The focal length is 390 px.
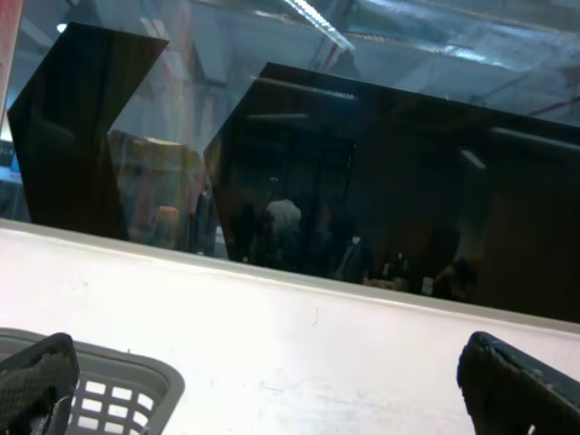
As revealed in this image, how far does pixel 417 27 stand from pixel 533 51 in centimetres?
25.0

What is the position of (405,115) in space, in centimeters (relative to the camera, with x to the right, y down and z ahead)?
(23.8, -21.2, 83.4)

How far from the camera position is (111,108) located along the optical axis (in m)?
0.77

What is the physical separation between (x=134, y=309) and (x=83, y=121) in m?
0.40

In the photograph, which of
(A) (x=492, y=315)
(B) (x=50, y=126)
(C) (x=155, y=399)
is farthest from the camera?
(A) (x=492, y=315)

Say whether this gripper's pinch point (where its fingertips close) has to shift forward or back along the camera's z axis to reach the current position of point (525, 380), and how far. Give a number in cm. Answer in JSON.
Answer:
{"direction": "back", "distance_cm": 1.8}

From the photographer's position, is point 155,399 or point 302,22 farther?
point 302,22

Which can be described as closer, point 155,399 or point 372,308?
point 155,399

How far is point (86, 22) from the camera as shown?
0.75m

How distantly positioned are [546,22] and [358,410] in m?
0.89

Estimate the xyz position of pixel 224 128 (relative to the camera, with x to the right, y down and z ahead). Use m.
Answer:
(-0.136, -0.182, 0.796)

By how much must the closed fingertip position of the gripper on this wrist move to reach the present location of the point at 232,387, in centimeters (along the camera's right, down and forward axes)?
(-10.8, 30.6, 68.1)

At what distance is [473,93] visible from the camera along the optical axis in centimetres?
84.4

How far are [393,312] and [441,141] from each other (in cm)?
36.9

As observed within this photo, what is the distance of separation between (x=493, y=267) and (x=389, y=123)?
384 millimetres

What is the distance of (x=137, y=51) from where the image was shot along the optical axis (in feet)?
2.51

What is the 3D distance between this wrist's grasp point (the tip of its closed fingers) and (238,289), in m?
0.69

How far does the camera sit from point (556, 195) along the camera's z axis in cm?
88.1

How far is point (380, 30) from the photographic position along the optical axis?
812 mm

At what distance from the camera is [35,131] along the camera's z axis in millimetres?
759

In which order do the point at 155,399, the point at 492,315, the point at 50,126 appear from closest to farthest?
the point at 155,399 < the point at 50,126 < the point at 492,315

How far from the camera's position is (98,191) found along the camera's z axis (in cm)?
77.9

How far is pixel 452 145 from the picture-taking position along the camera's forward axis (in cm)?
85.1

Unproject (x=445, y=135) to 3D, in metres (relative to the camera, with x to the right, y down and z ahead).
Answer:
(0.323, -0.171, 0.847)

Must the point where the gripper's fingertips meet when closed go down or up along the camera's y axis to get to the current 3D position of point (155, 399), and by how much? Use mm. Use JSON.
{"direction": "down", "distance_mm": 182}

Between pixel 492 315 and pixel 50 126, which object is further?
pixel 492 315

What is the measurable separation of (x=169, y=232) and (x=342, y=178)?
377mm
